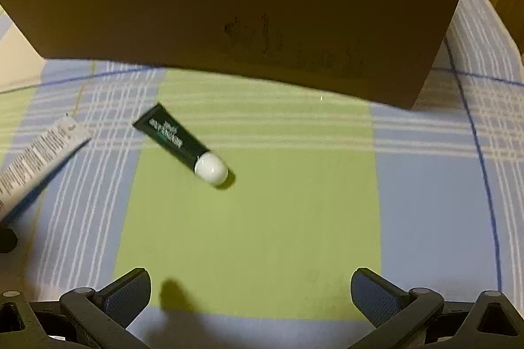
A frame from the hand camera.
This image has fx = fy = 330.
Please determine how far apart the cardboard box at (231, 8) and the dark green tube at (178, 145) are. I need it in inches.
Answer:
3.3 in.
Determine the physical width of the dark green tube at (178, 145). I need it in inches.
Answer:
0.7 in.
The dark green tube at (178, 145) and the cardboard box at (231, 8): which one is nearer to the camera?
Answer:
The cardboard box.
